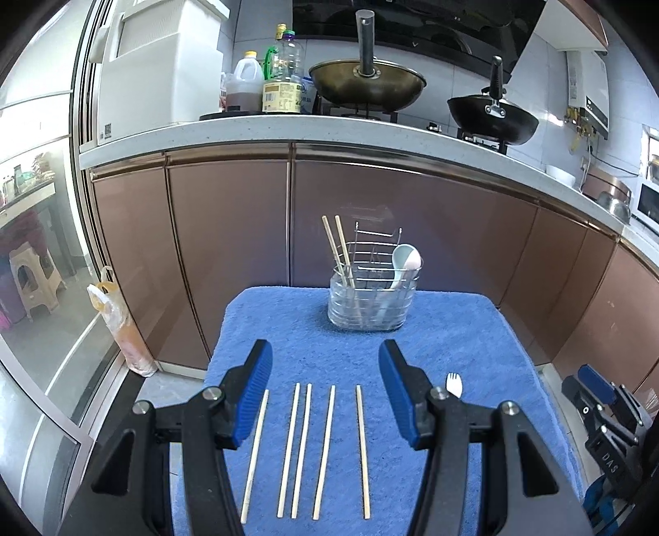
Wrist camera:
[request] How long would a straight line from the point at x=156, y=280 to the point at x=309, y=376 be? [cm]
[reply] roughly 46.9 cm
[request] What's the distance from my viewpoint to the point at x=379, y=421? [cm]
[reply] 29.1 cm, roughly.
[request] What's the camera's distance to the point at x=171, y=203? [cm]
[reply] It's roughly 43.6 cm from the lens.
[request] Which is further off, the point at x=309, y=376 or the point at x=215, y=283?
[reply] The point at x=215, y=283 sits farther back.
[request] Is the point at x=156, y=280 nearer than 100 cm to the camera or not? True or false?
[reply] True.
